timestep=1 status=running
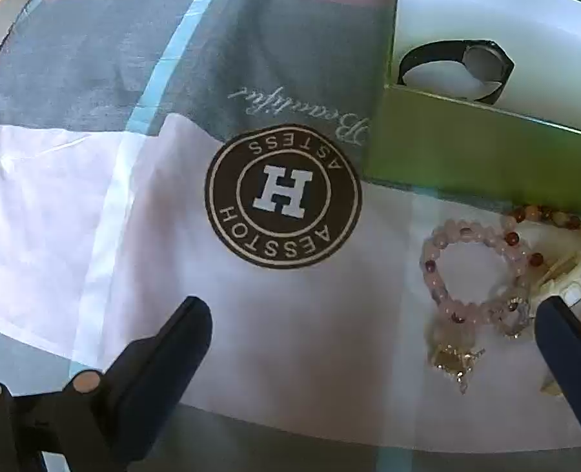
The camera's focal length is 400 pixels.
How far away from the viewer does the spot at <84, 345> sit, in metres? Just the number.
0.175
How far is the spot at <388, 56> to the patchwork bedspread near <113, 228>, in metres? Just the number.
0.161
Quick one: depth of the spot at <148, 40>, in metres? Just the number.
0.253
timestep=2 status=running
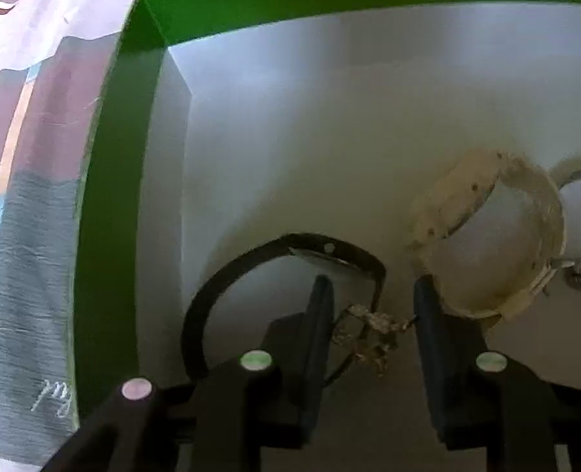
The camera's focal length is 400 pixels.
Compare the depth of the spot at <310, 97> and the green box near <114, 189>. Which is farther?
spot at <310, 97>
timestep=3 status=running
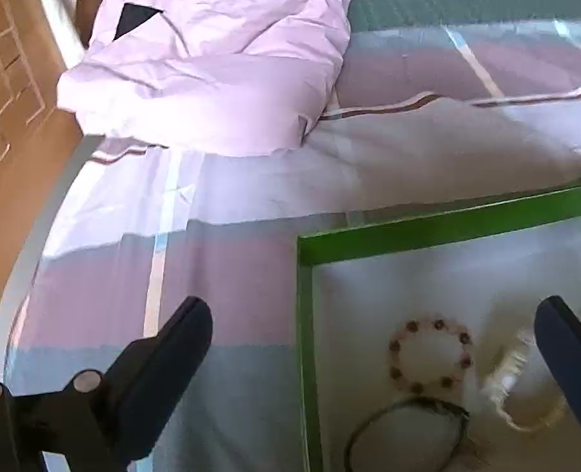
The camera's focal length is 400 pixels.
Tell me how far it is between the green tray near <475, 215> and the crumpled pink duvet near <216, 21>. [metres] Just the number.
0.362
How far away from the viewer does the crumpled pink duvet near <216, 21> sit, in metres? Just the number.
0.411
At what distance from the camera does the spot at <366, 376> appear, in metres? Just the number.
0.256
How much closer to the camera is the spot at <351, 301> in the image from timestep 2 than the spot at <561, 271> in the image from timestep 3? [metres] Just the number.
0.100
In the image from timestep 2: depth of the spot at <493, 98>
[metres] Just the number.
0.171
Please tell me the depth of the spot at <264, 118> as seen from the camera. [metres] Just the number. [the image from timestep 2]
0.188
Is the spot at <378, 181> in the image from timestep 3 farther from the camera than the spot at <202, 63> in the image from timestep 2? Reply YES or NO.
YES.
